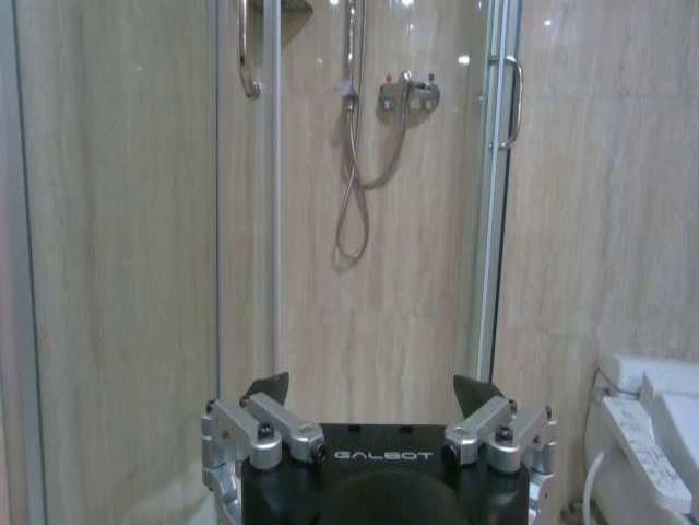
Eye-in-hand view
Input: Depth estimate for the spot at <606, 299>, please. Use cm.
Output: 109.7 cm
Input: Please tell me the depth of the spot at <44, 426> as seen from the camera. Use cm.
Output: 60.5 cm
Input: Of the spot at <446, 440> and the spot at <683, 277>, is the latter farther from the camera?
Output: yes
